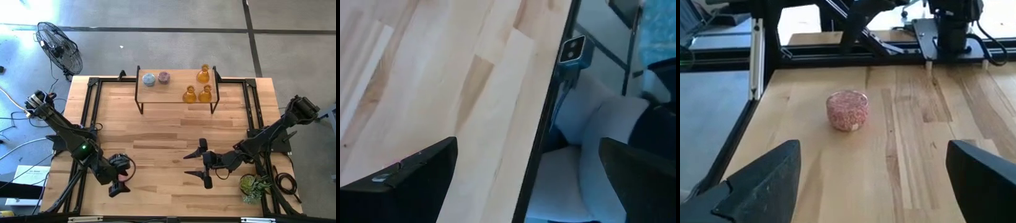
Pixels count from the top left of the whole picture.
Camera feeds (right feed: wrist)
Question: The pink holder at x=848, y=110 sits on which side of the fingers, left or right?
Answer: left

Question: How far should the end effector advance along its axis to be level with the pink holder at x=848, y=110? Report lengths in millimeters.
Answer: 311 millimeters

